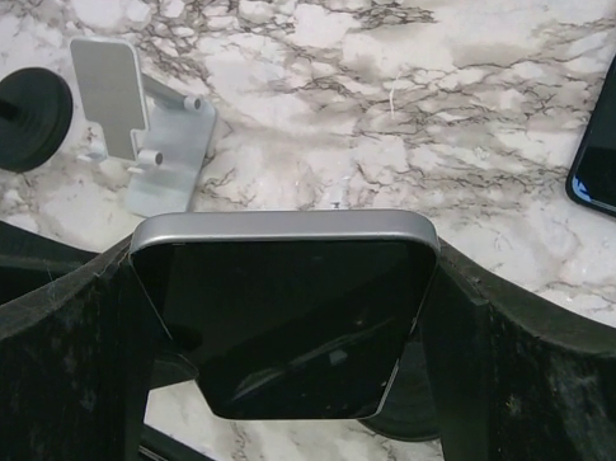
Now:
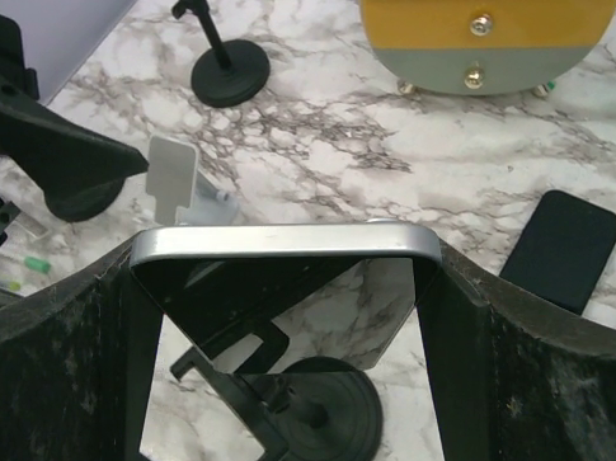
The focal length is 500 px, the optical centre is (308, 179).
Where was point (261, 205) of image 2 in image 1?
[244, 104]
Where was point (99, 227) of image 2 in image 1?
[55, 172]
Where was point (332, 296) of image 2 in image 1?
moved
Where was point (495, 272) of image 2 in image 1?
[575, 137]
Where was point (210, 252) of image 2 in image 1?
moved
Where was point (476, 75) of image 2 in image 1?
out of view
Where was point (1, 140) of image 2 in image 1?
moved
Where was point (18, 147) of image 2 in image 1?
moved
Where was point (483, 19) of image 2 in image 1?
out of view
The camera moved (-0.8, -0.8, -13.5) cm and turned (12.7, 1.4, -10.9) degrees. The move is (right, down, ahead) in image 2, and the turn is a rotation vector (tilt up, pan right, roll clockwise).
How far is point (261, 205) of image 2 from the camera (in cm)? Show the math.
Same point in image 1: (244, 104)
Lens distortion: small
Without the rotation = (244, 104) rotated by (-12.7, -1.4, 10.9) degrees = (237, 203)
Disparity in x = 237 - 261 = -24 px
Pixels from centre = 237 - 308 = -71 px
Depth = (focal length * move right - pixels from centre * move ahead) / disparity = (500 * (-0.8) - (-71) * (-13.5)) / (-24) = (-400 - 958.5) / (-24) = -1358.5 / (-24) = 56.6 cm
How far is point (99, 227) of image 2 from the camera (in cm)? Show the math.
Same point in image 1: (55, 172)
Lens distortion: small
Without the rotation = (55, 172) rotated by (-12.7, -1.4, 10.9) degrees = (32, 234)
Disparity in x = 32 - 99 = -67 px
Pixels from centre = 32 - 308 = -276 px
Depth = (focal length * move right - pixels from centre * move ahead) / disparity = (500 * (-0.8) - (-276) * (-13.5)) / (-67) = (-400 - 3726) / (-67) = -4126 / (-67) = 61.6 cm
